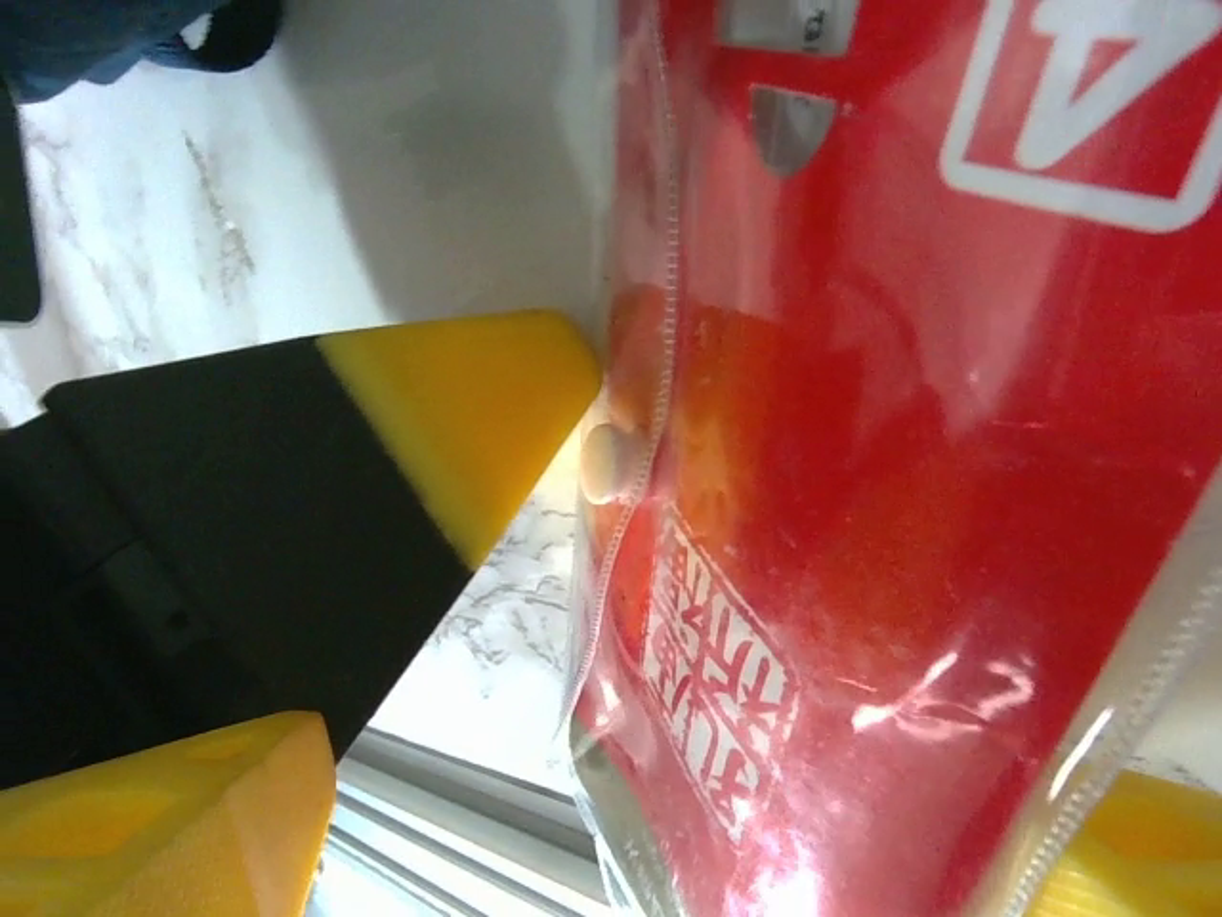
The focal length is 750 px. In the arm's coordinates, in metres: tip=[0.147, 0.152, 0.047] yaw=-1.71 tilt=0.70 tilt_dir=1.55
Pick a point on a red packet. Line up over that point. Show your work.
Red packet: at (913, 381)
Going straight down, the gripper lands at: (698, 674)
Offset right in the image ≈ 0.020 m
Offset up in the image ≈ 0.048 m
Image right, in the arm's axes = (cos(yaw), sin(yaw)) = (cos(-1.71), sin(-1.71)) = (-0.139, -0.990)
Image up, in the arm's axes = (-sin(yaw), cos(yaw)) = (0.990, -0.139)
Move = offset right × image right + offset up × image up = 0.020 × (-0.139, -0.990) + 0.048 × (0.990, -0.139) = (0.045, -0.026) m
Target = tip + move = (0.147, 0.152) + (0.045, -0.026) = (0.192, 0.126) m
Distance to move = √(0.045² + (-0.026)²) = 0.052 m
Already lined up (within 0.02 m)? 0.052 ≥ 0.02, so no
